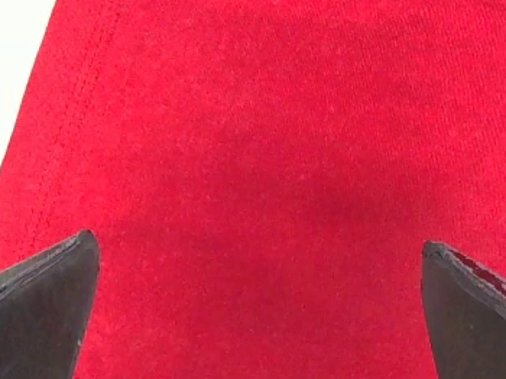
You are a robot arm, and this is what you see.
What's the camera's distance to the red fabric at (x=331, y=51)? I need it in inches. 9.7
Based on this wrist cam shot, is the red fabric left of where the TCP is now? no
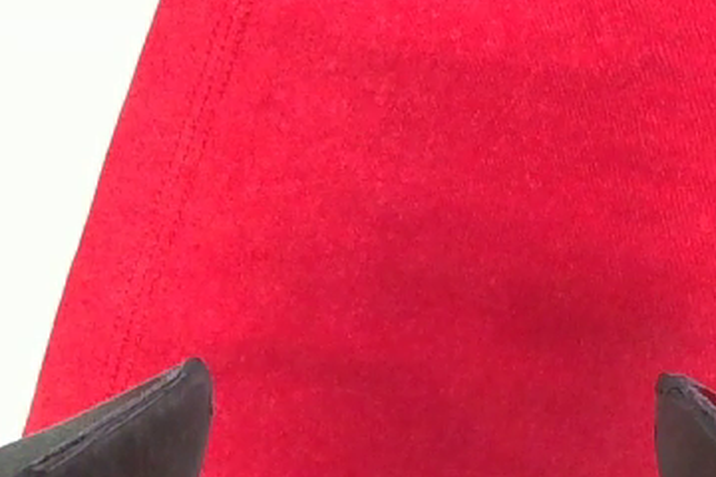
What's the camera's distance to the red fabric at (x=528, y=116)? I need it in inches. 9.6
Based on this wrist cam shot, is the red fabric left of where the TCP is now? no
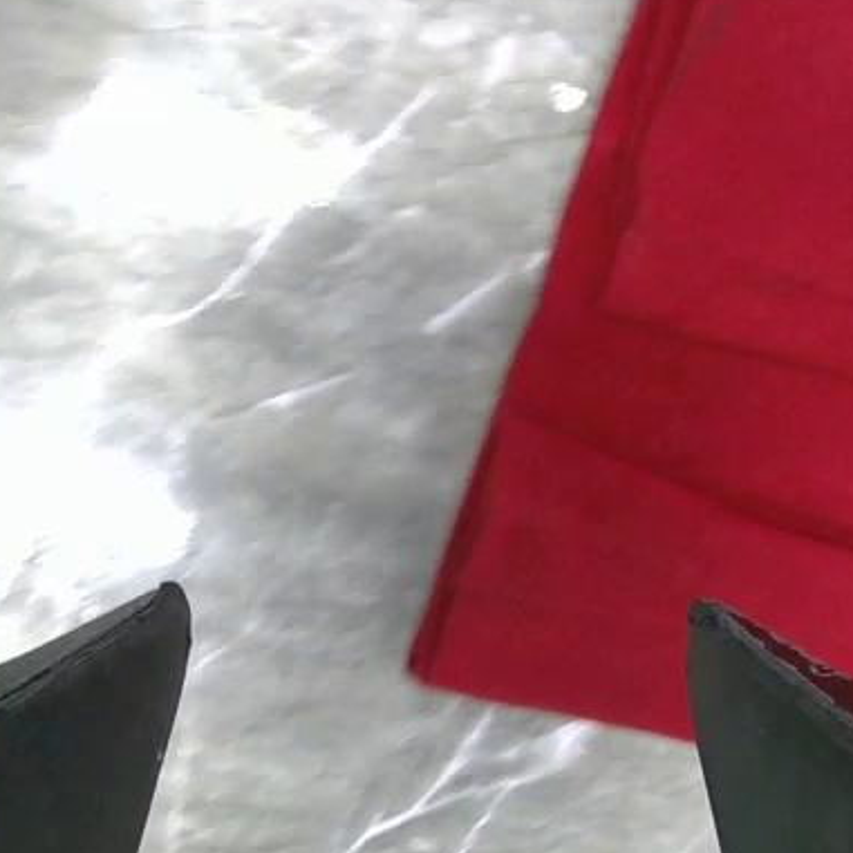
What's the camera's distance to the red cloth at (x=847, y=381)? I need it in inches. 9.8
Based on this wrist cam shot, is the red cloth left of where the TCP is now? no
